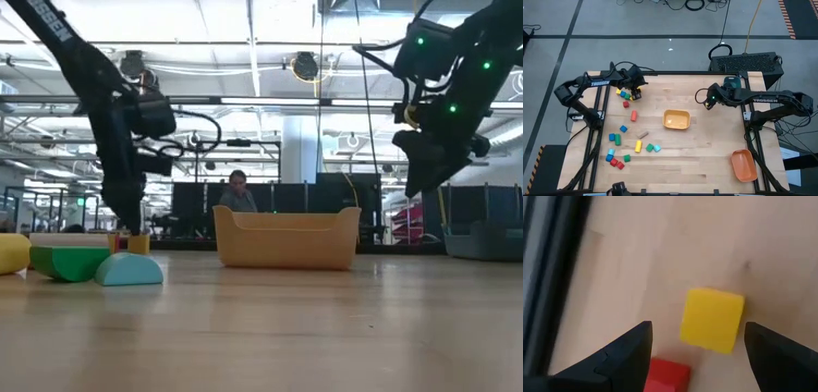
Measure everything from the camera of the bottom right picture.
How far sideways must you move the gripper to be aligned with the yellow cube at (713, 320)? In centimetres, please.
Right: 0.6cm.
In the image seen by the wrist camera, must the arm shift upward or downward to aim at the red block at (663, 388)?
Down.
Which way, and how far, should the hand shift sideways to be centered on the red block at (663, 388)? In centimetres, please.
Left: 2.0cm.
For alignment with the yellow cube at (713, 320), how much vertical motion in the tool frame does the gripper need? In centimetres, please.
Up: 0.6cm.
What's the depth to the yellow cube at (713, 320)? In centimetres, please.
11.1cm.
